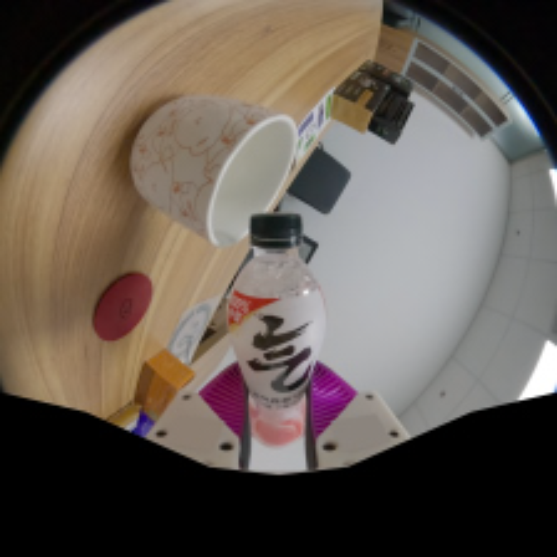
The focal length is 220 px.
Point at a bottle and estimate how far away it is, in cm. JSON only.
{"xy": [274, 309], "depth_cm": 8.7}
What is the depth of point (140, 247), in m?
0.17
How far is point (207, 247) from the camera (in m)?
0.31
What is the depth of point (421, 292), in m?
1.50
